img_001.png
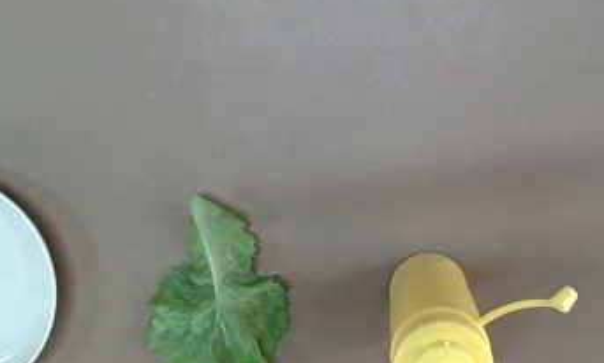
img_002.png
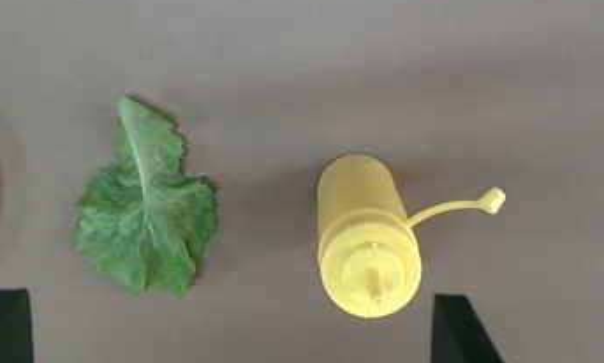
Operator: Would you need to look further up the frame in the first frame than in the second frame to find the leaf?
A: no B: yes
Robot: A
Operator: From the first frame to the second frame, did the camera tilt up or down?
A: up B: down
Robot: B
